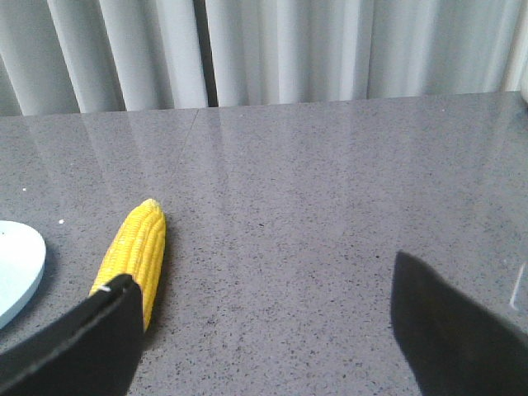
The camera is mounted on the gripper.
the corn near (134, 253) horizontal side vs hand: Left
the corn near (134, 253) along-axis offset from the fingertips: 8.2 in
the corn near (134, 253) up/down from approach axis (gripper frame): Down 4.1 in
